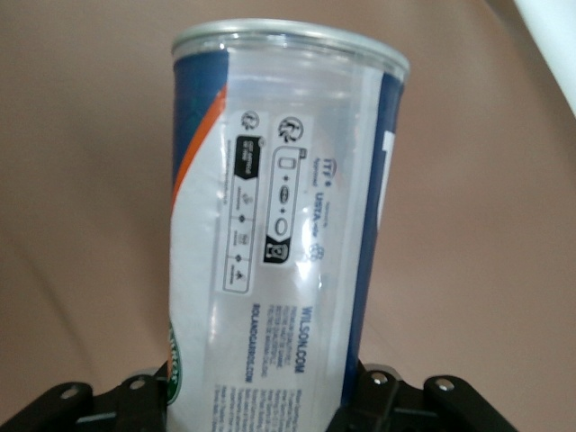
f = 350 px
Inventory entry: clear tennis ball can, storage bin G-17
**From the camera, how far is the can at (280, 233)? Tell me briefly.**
3.8in from the camera.

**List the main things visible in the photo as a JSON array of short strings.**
["clear cylindrical can", "black gripper jaws", "brown background surface"]

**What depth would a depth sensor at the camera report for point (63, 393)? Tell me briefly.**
About 4.1in from the camera.

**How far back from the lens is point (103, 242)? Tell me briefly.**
Close to 10.6in.

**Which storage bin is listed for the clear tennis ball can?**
Bin G-17

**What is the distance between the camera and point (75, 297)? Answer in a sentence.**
Point (75, 297) sits about 10.5in away.

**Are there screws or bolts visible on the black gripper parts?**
Yes, there are metal screws on the black gripper parts.

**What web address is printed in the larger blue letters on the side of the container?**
WILSON.COM

